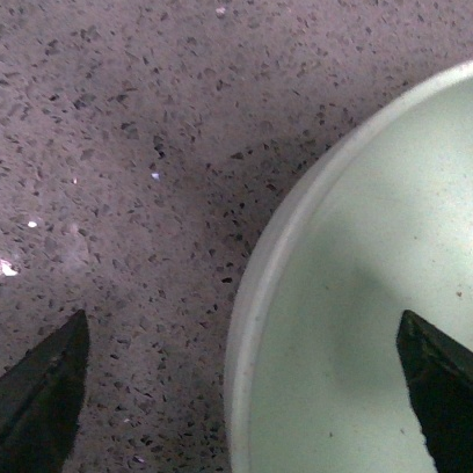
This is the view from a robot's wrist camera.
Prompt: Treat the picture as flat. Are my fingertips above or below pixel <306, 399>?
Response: Above

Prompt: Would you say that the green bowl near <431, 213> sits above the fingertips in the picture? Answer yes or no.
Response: Yes

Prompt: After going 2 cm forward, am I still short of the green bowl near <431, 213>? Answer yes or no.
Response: Yes

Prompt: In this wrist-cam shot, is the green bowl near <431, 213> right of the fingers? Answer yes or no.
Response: Yes

